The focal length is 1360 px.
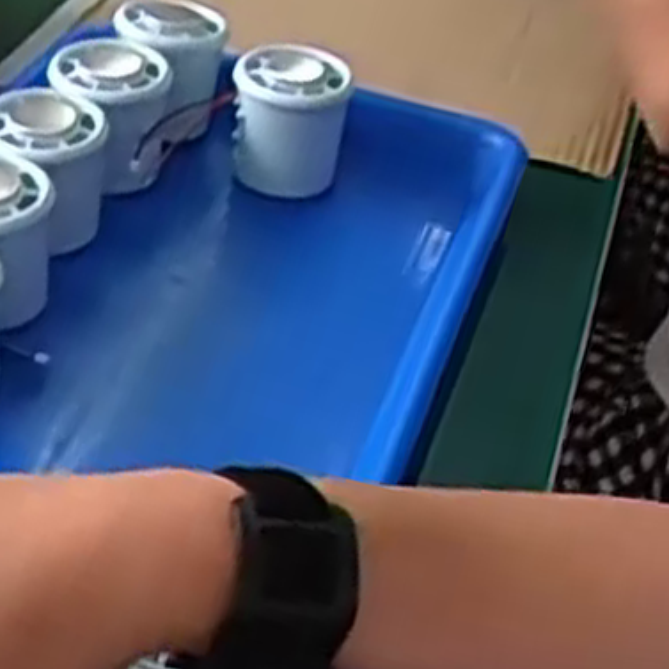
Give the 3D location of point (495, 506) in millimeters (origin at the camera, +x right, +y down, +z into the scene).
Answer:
(47, 50, 406)

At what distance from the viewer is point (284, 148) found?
65.5 centimetres

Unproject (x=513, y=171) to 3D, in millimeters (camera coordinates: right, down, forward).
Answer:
(87, -80, 671)

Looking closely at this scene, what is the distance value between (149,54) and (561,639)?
1.206 ft

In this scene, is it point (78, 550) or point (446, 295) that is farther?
point (446, 295)

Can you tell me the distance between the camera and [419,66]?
1.056m

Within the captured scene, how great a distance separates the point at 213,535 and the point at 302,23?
72.5 cm

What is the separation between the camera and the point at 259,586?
352 mm

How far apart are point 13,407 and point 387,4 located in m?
0.560

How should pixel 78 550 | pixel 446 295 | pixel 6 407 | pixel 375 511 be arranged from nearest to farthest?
1. pixel 78 550
2. pixel 375 511
3. pixel 6 407
4. pixel 446 295

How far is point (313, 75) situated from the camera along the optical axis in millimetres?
659

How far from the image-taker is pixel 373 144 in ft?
2.307

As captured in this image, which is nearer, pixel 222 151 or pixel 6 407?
pixel 6 407

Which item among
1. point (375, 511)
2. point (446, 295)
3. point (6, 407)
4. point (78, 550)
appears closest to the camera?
point (78, 550)

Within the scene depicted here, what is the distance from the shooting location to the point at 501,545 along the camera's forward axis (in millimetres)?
388

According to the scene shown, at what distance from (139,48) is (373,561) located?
1.160 ft

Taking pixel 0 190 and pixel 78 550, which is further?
pixel 0 190

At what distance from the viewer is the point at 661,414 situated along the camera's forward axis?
0.877 meters

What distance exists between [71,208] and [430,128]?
210 mm

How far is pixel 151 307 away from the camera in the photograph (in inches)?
23.67

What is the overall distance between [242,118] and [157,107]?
0.043 metres

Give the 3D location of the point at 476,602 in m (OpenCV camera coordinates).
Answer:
(0.039, 0.074, 0.381)

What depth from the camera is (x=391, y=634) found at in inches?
14.88
